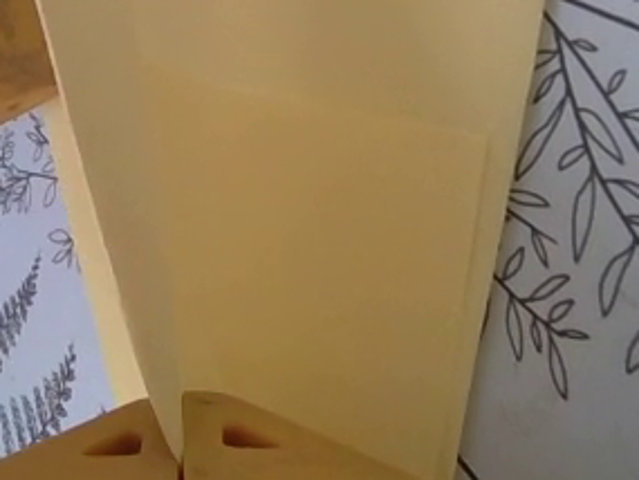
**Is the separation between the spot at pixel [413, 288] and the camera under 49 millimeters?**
No.

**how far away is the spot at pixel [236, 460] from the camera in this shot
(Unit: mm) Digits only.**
79

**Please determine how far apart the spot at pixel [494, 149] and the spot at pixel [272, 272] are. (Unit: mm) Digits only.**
28

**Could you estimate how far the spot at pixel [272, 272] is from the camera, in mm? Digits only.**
103

